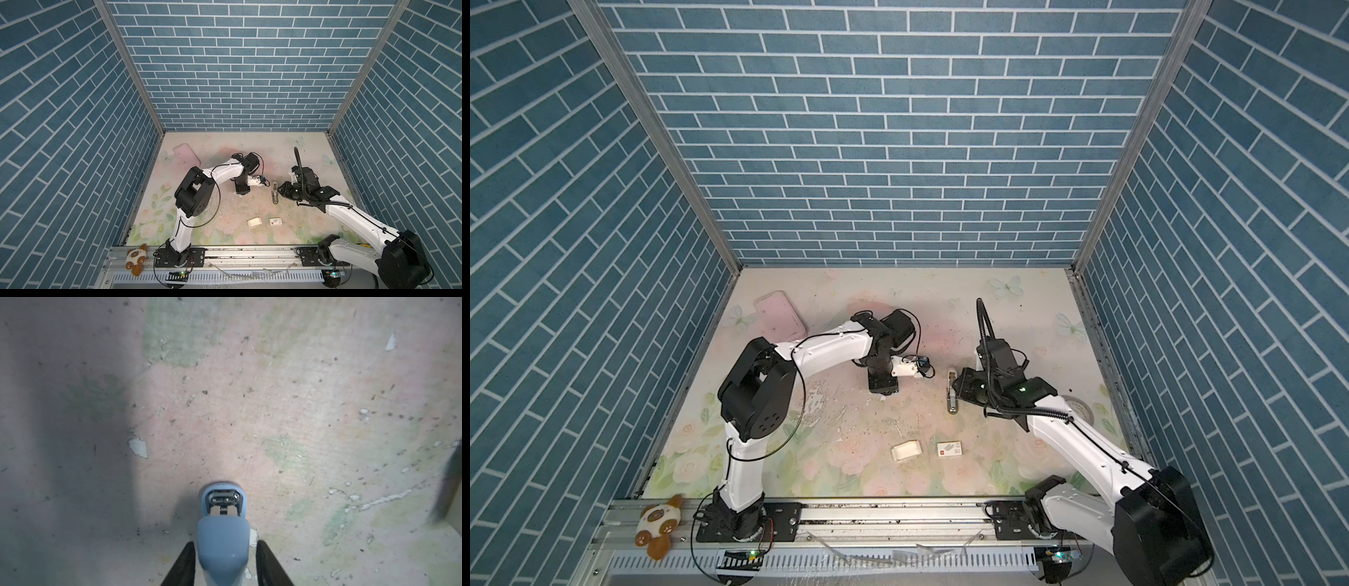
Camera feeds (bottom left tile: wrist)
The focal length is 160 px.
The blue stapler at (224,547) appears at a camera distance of 79 mm.
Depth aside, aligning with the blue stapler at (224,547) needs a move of 0 mm to the right and 15 mm up.
